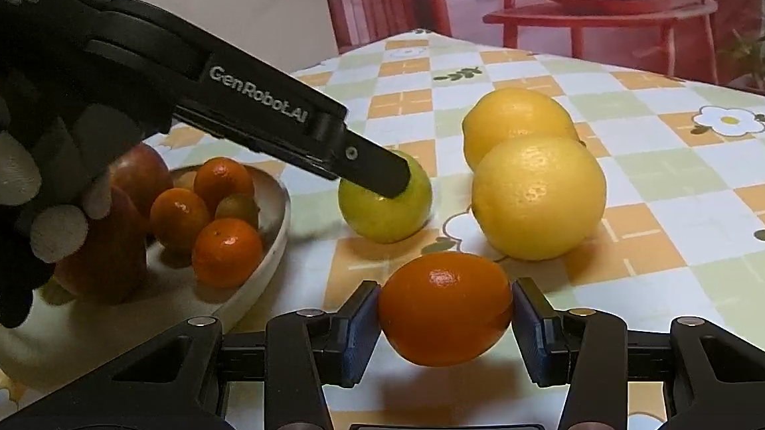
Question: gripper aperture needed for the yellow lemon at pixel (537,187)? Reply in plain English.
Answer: Probably around 5.7 cm.

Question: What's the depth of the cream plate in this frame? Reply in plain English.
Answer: The cream plate sits about 19.5 cm away.

